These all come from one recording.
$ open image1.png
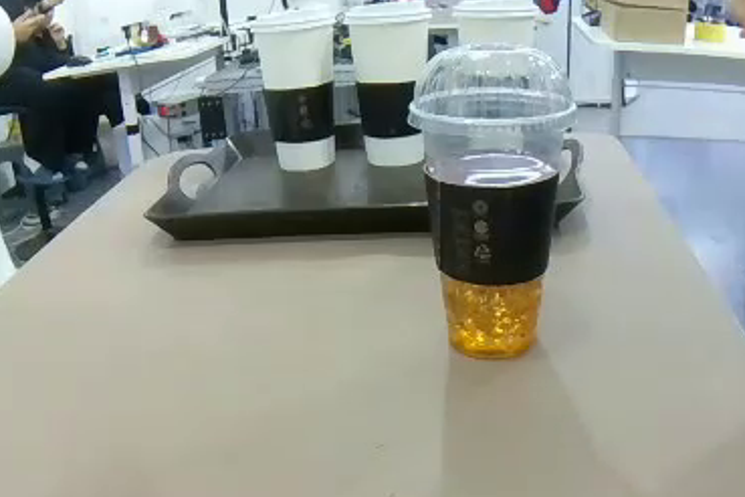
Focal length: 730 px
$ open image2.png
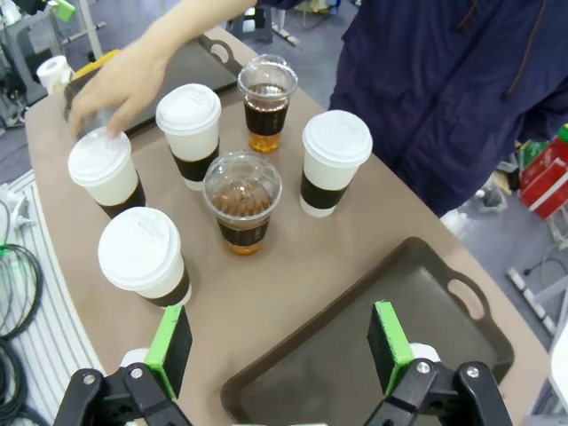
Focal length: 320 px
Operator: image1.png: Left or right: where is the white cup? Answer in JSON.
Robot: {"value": "right"}
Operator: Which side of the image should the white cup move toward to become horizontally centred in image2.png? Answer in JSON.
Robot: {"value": "right"}
